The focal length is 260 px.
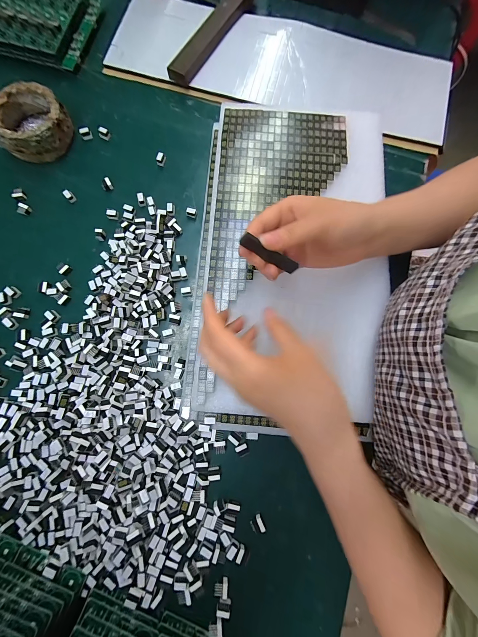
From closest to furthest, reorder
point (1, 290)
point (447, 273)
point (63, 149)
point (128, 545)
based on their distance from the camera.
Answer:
point (447, 273) < point (128, 545) < point (1, 290) < point (63, 149)

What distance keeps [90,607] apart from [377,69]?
72.3 centimetres

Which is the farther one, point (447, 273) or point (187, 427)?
point (187, 427)

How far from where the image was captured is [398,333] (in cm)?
21.6

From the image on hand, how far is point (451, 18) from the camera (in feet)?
1.35

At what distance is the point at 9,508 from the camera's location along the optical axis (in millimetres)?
248

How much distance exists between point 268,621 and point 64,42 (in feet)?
2.39

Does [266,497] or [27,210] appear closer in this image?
[266,497]

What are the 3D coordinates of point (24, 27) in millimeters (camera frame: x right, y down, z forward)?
(-286, -389, 315)

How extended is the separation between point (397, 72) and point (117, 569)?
0.72m

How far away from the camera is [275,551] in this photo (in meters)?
0.26

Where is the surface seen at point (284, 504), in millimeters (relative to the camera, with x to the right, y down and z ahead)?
(46, 191, 271)

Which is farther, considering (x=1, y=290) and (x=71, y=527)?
(x=1, y=290)

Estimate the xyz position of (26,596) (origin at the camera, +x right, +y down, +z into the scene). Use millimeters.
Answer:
(-178, 231, 211)

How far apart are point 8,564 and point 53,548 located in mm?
34

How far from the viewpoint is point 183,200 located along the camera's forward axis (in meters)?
0.33

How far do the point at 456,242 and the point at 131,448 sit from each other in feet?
1.15

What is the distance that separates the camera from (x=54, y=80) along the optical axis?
13.42 inches

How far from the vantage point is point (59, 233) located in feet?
1.02

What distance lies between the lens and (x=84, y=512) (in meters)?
0.25

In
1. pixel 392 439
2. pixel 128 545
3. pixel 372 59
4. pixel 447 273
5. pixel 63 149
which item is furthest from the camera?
pixel 372 59

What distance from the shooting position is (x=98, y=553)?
0.785 feet

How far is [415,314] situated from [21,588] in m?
0.40
